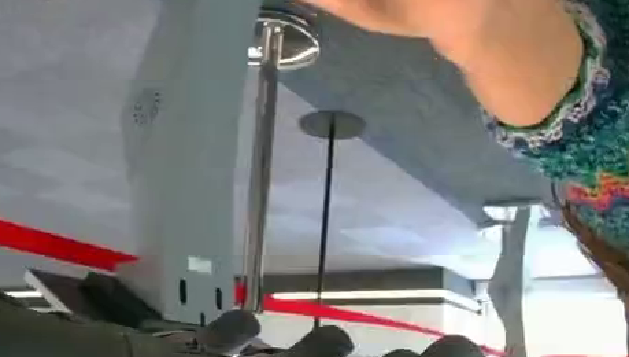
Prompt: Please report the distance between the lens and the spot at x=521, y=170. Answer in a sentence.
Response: Its depth is about 3.27 meters.

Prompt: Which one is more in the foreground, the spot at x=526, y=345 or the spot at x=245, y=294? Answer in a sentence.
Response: It's the spot at x=245, y=294.

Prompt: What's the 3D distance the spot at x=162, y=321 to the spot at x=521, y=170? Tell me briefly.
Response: Approximately 2.59 meters.

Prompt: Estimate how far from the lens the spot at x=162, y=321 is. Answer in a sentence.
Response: It's roughly 1.13 meters from the lens.

